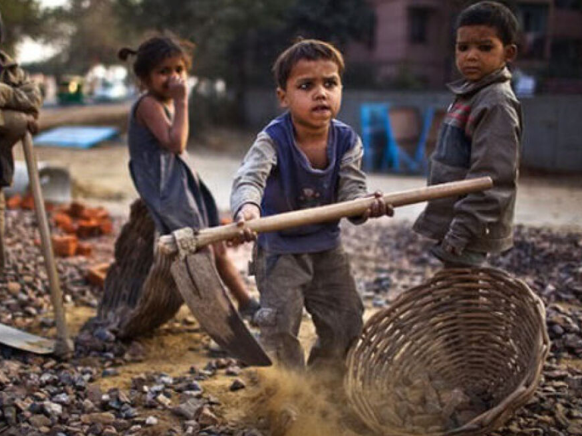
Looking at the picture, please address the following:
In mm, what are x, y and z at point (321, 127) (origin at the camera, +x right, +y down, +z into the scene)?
(138, -409, 2910)

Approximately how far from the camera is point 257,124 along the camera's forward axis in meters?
20.9

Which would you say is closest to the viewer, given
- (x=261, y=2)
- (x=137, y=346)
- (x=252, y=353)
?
(x=252, y=353)

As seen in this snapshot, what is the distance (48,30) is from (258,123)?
7.42 metres

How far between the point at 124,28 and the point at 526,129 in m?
11.4

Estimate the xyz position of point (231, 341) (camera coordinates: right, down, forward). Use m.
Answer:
(-0.24, 0.49, 2.51)

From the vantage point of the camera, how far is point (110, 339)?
3634mm

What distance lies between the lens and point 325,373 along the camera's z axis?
10.3 feet

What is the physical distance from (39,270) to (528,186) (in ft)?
30.3

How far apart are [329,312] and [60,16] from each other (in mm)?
20827

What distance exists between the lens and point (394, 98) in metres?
15.8

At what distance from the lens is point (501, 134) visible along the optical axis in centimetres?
285

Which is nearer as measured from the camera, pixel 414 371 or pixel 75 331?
pixel 414 371

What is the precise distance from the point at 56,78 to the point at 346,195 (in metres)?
43.0

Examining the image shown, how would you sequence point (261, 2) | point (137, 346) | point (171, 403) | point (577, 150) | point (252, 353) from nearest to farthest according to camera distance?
point (252, 353) → point (171, 403) → point (137, 346) → point (577, 150) → point (261, 2)

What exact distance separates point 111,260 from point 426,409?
3558 millimetres

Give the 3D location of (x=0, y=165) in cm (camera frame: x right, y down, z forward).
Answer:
(-165, -30, 354)

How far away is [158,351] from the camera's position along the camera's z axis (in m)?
3.71

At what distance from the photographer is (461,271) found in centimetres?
301

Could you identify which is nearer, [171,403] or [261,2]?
[171,403]

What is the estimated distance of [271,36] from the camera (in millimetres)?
19323

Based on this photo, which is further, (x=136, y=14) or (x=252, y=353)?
(x=136, y=14)

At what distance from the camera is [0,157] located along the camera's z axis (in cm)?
354
